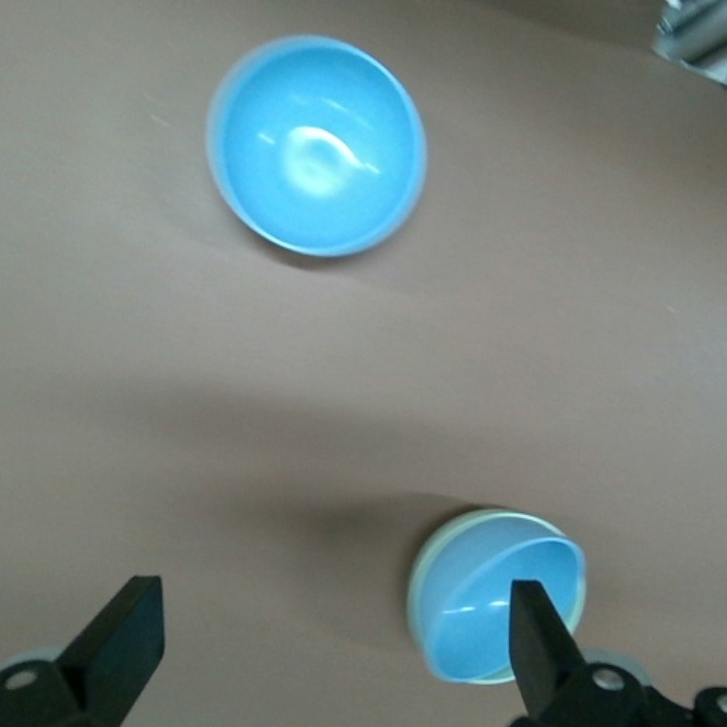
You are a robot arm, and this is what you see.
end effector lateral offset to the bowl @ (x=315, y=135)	Left: 33 mm.
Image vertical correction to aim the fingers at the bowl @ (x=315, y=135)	Up.
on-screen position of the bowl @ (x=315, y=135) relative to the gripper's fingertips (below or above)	Above.
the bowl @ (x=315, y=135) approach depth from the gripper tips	270 mm.
